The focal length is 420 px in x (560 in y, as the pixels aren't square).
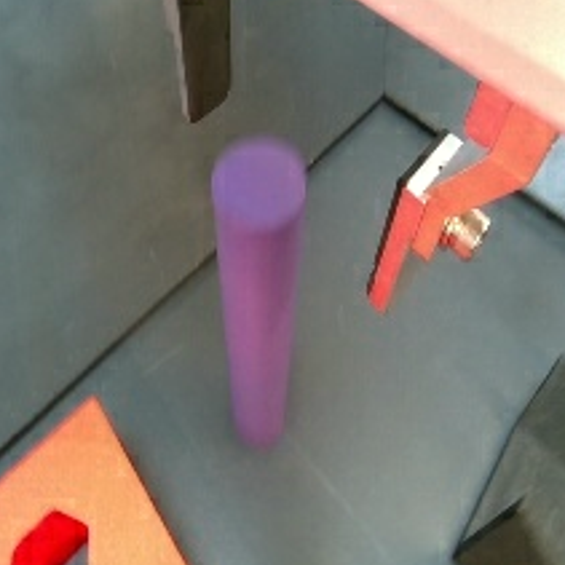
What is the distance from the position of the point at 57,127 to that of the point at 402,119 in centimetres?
30.3

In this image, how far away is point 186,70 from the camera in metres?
0.13

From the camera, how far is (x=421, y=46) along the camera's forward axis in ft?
1.25

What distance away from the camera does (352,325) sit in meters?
0.30

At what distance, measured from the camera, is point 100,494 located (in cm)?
19.0

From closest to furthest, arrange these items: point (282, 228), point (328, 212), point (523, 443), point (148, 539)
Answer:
point (282, 228)
point (148, 539)
point (523, 443)
point (328, 212)

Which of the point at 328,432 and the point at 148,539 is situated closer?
the point at 148,539

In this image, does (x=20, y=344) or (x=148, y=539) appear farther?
(x=20, y=344)

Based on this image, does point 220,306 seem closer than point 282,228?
No

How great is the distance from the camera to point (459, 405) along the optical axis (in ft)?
0.90

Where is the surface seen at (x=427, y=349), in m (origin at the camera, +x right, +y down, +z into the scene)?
(0.098, 0.034, 0.291)

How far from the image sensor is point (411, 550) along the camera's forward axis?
234mm

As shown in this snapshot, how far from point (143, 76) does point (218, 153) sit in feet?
0.22

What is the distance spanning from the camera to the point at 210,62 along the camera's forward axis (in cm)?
13.6

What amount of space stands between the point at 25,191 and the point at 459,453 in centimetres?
28.5

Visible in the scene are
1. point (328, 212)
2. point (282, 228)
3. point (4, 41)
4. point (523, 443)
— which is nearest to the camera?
point (282, 228)

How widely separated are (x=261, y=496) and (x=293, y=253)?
0.449 feet

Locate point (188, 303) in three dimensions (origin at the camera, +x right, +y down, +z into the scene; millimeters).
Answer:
(-67, 11, 298)

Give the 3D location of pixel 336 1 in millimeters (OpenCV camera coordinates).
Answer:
(47, -185, 362)

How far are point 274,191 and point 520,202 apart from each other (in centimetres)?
30.0

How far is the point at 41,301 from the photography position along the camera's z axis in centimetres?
24.5

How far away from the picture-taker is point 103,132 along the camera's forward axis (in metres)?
0.26

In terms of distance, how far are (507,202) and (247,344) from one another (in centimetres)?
28.1
